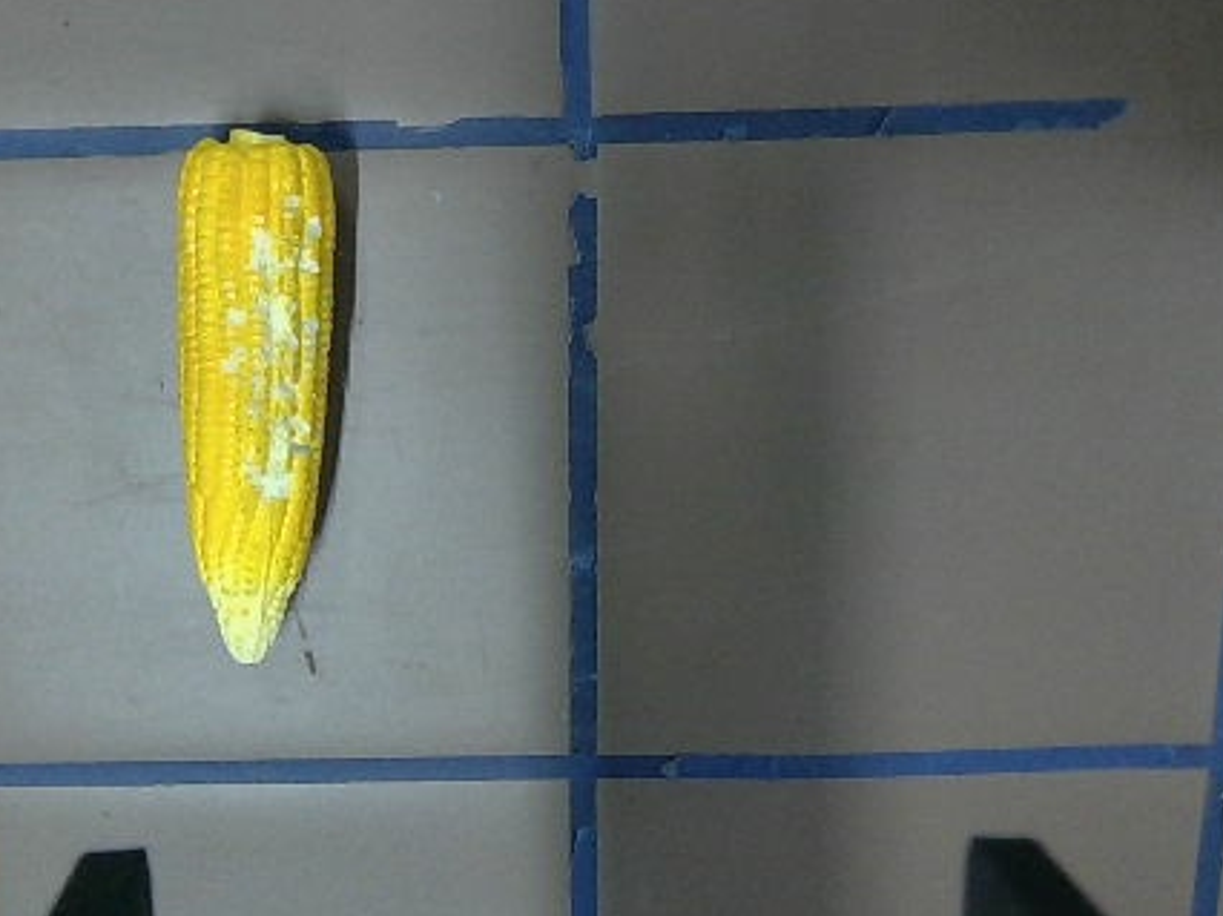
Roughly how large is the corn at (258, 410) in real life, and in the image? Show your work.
True size ≈ 18.5 cm
Edges: (258, 133), (258, 661)
Apparent size = 661 − 133 = 528 px
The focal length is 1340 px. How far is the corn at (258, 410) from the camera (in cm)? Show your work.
Depth = focal length × true size ÷ apparent size = 1340 × 18.5 ÷ 528 = 47.0 cm
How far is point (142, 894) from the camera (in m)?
0.133
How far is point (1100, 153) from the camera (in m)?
0.457
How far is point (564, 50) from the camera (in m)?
0.453
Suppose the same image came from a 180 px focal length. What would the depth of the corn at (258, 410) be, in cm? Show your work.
Depth = focal length × true size ÷ apparent size = 180 × 18.5 ÷ 528 = 6.3 cm
